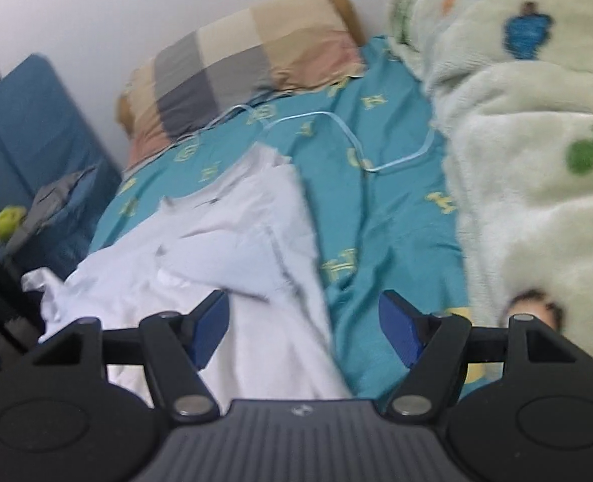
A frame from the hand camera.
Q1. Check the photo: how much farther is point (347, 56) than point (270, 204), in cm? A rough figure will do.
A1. Relative to the camera, point (347, 56) is deeper than point (270, 204) by 38 centimeters.

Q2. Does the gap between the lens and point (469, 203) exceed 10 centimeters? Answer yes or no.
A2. yes

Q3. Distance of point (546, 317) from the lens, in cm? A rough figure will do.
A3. Point (546, 317) appears at a camera distance of 15 centimeters.

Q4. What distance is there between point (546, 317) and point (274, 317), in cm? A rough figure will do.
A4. The direct distance between point (546, 317) and point (274, 317) works out to 24 centimeters.

